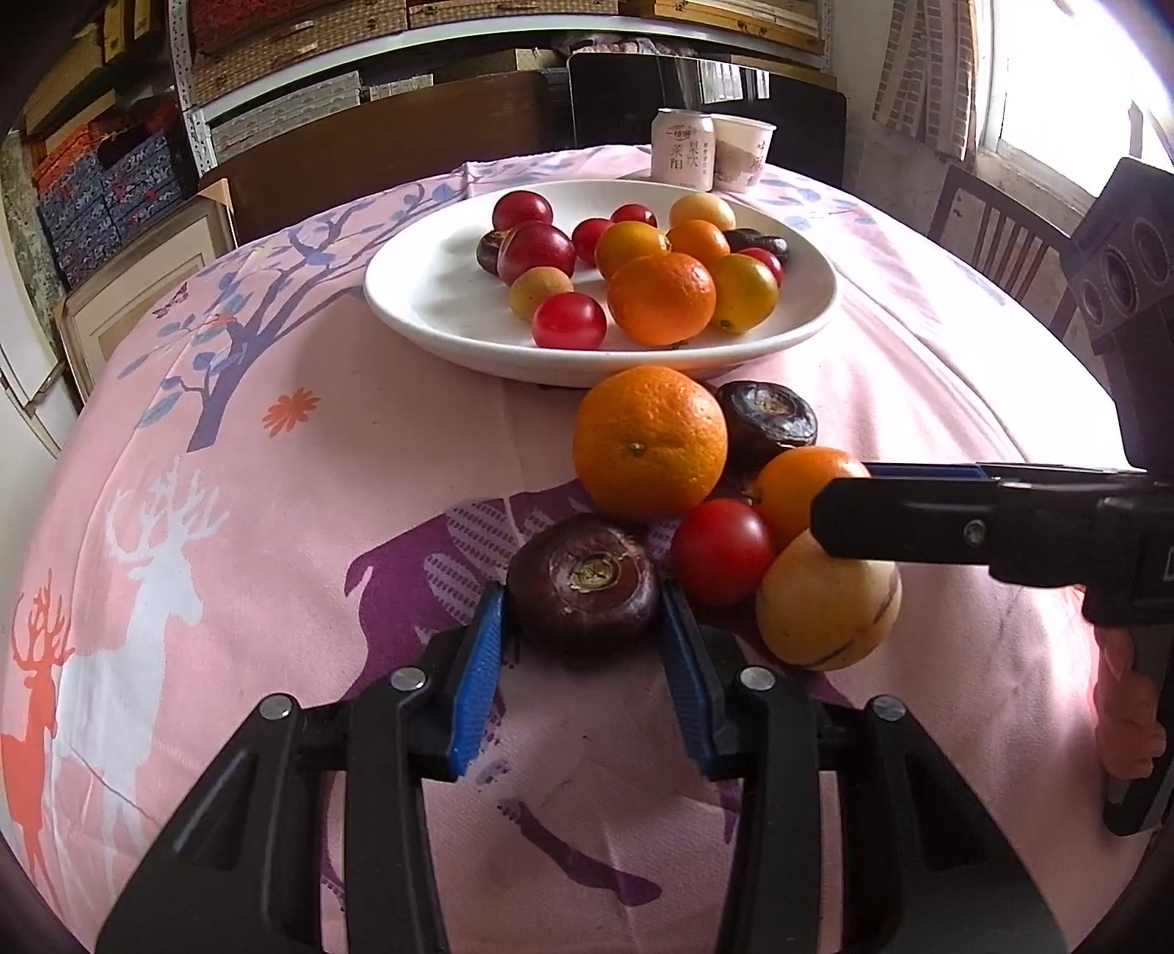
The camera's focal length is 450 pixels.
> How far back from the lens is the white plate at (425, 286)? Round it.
Its depth is about 23 centimeters.
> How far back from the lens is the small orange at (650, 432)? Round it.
Its depth is about 12 centimeters.
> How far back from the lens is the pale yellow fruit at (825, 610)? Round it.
Its depth is about 9 centimeters.
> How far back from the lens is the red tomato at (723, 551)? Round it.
Its depth is about 11 centimeters.
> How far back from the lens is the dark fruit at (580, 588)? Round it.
Its depth is about 11 centimeters.
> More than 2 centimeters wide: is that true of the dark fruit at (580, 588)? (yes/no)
Yes.
